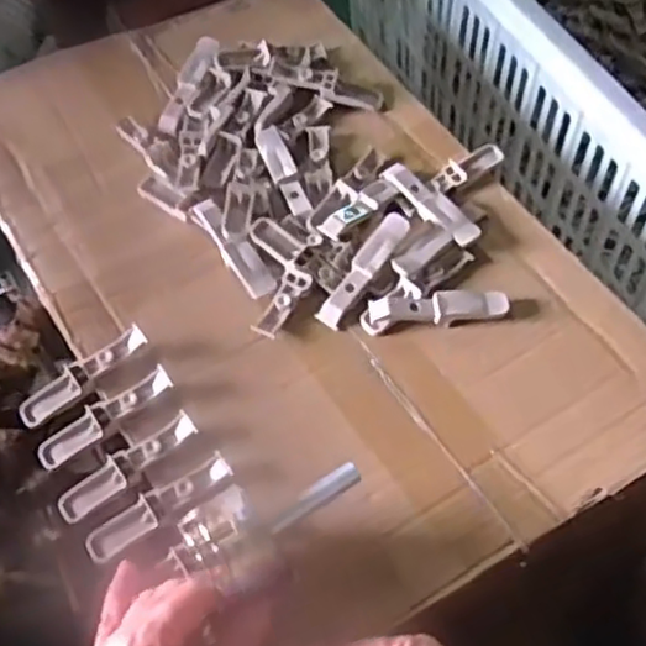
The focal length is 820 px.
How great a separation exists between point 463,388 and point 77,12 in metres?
0.79

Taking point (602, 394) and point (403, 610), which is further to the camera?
point (602, 394)

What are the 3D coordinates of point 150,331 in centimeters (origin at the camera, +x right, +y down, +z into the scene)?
(-12.8, 0.7, 61.2)

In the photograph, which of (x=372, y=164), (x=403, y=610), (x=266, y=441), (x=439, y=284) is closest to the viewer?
(x=403, y=610)

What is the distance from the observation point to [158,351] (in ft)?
1.96

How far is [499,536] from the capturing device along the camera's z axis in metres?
0.51

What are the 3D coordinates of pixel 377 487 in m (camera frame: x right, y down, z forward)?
(0.035, 0.106, 0.523)

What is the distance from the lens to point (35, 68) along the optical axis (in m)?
0.76

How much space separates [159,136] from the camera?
70.2cm

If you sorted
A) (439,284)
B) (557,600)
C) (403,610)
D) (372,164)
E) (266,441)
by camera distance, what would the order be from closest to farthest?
(403,610) → (266,441) → (439,284) → (372,164) → (557,600)

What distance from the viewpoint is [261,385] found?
57.2 centimetres

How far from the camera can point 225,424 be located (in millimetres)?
556

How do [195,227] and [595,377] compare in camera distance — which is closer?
[595,377]

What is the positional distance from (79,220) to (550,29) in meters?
0.41

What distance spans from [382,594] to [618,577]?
0.35 m

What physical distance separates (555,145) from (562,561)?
0.39 m

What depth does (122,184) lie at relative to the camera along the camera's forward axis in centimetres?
69.0

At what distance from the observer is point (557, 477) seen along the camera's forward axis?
53.2cm

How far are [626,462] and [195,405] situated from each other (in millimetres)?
291

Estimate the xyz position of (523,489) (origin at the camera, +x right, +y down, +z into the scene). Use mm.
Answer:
(130, 108, 527)

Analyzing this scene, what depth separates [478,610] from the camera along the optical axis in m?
0.80

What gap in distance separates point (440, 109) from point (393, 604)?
2.030 ft

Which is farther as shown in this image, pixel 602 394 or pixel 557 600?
pixel 557 600
